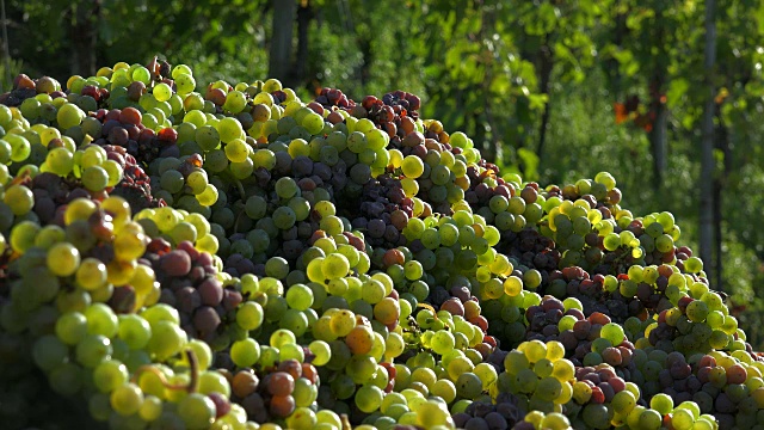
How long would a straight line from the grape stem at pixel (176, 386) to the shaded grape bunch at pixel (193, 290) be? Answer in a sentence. The Euclidean distance from the grape stem at pixel (176, 386) to the shaded grape bunch at pixel (193, 290) measures 8.5 cm.
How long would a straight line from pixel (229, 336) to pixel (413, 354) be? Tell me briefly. The Euclidean distance from pixel (229, 336) to pixel (413, 354) measures 20.0 cm.
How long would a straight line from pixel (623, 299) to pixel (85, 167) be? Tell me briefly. The Euclidean distance from pixel (623, 299) to pixel (85, 167) measures 54.4 cm.
